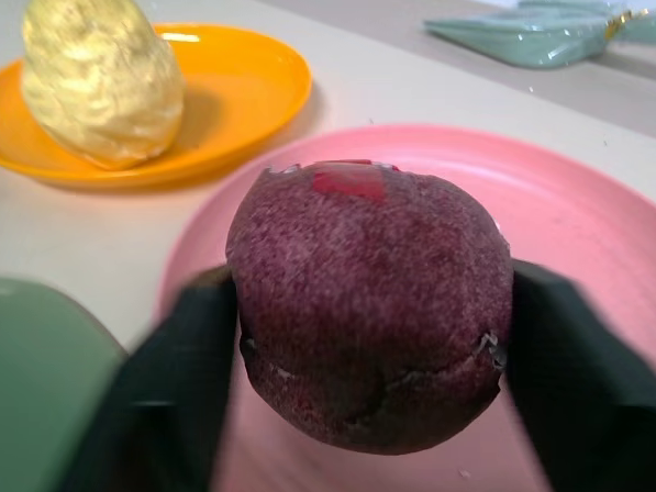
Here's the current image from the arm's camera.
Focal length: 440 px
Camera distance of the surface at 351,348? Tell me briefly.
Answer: Maybe 0.071 meters.
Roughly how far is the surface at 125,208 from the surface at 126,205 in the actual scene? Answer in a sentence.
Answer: My estimate is 0.002 meters.
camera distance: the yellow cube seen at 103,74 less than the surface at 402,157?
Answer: I don't see any yellow cube in this image.
